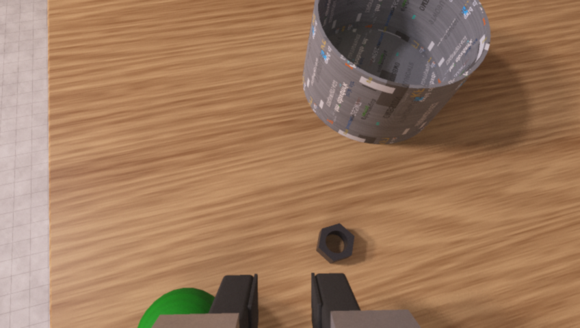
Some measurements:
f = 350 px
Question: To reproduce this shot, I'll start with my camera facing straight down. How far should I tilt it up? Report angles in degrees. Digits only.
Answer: 24

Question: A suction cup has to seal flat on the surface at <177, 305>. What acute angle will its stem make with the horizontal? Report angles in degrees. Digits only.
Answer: 53

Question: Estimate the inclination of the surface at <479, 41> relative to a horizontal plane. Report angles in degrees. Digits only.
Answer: 90

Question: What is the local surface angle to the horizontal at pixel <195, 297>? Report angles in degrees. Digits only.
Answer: 55

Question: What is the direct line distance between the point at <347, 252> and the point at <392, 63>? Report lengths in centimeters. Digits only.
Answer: 14.8

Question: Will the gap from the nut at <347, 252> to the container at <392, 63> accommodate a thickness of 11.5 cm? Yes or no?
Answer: no

